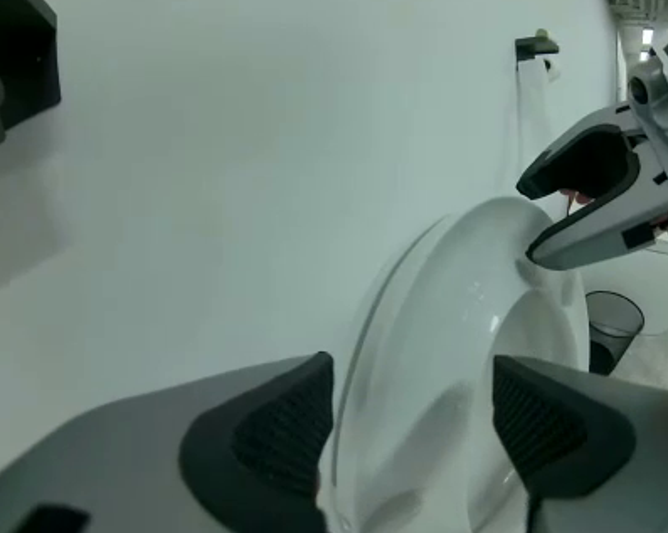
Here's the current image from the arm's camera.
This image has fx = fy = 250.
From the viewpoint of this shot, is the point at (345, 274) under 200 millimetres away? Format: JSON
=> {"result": false}
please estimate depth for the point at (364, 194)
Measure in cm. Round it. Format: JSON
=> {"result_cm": 40}
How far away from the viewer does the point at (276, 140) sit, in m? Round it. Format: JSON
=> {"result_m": 0.31}
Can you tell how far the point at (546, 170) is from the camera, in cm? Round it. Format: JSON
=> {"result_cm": 13}
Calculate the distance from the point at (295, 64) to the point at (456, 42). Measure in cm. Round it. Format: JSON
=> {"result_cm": 37}
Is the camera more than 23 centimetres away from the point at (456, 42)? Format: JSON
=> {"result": true}
